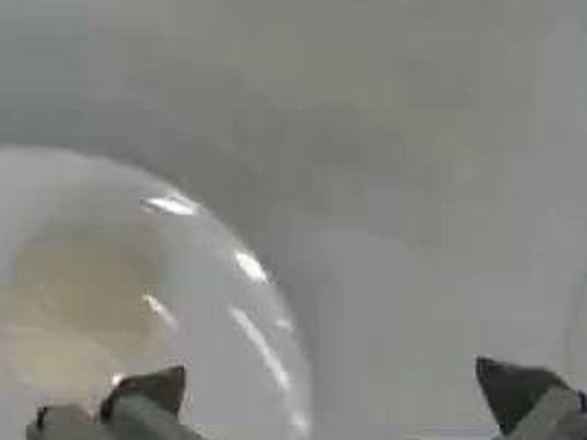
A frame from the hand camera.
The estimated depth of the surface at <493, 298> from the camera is 48.9 centimeters.
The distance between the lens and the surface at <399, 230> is 45.5 centimeters.
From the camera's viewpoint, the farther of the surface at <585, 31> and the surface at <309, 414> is the surface at <585, 31>.
